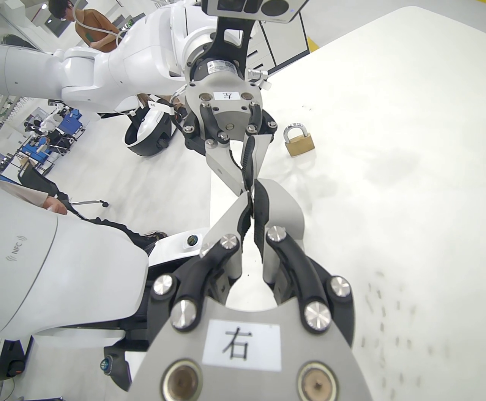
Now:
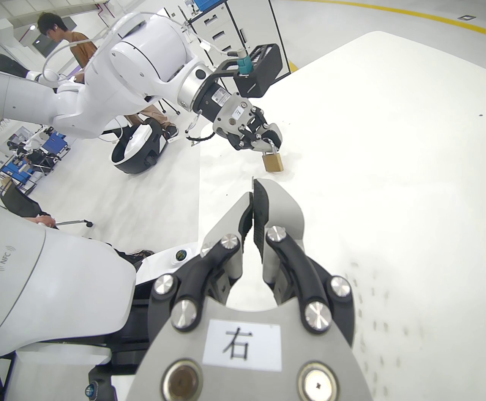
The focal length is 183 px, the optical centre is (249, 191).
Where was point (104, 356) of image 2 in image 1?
[118, 337]
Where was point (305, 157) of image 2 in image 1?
[328, 147]
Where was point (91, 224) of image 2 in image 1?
[107, 205]
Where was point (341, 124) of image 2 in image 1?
[372, 110]
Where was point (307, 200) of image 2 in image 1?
[328, 197]
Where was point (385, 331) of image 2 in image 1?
[408, 348]
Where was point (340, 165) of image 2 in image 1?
[369, 158]
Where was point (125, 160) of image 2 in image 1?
[138, 142]
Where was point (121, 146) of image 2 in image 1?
[133, 128]
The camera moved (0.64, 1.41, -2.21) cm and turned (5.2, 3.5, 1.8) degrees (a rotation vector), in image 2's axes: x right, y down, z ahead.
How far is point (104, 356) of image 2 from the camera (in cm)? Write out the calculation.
Match in image 1: (118, 337)
Lens distortion: too large to triangulate
Depth ≈ 35.2 cm
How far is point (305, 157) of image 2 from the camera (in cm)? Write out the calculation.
Match in image 1: (328, 147)
Lens distortion: small
Corrected for the turn = (328, 147) rotated by (-5.2, -3.5, -1.8) degrees = (313, 163)
Disparity in x = 313 - 305 = 8 px, too small to triangulate
Depth ≈ 33.4 cm
